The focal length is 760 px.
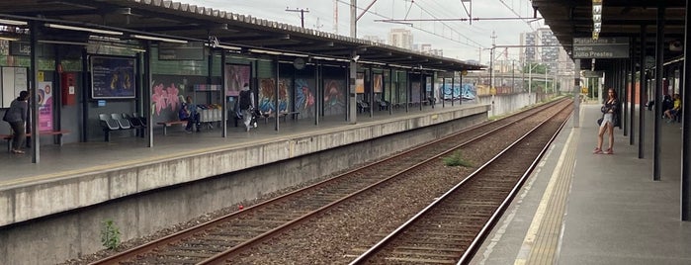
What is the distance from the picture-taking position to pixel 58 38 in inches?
579

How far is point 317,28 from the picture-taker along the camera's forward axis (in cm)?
4900

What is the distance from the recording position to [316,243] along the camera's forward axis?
10812 mm

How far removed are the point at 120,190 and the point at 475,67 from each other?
120 ft

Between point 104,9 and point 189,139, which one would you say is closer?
point 104,9

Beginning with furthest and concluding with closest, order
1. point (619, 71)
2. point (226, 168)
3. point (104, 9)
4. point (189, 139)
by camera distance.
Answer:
point (619, 71) > point (189, 139) > point (226, 168) > point (104, 9)

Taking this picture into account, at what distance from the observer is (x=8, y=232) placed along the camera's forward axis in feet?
30.3

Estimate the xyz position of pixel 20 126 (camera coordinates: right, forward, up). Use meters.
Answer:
(-5.75, 13.43, 0.11)

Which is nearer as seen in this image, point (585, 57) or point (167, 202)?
point (167, 202)

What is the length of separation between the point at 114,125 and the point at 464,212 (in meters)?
8.40

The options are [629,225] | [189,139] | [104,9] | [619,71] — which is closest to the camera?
[629,225]

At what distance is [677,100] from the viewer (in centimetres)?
3259

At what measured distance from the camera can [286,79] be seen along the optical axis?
27.0m

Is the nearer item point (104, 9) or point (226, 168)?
point (104, 9)

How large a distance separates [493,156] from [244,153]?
11062mm

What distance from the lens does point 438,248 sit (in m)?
10.3

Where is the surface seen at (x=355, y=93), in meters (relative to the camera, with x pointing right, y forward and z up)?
(0.33, 25.16, 1.29)

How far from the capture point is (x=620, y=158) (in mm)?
17953

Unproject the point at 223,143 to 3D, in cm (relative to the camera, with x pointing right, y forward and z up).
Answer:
(-269, 1681, -25)

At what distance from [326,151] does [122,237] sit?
9799mm

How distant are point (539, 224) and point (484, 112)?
4179cm

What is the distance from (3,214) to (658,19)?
10784 millimetres

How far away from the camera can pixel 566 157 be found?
65.1 ft
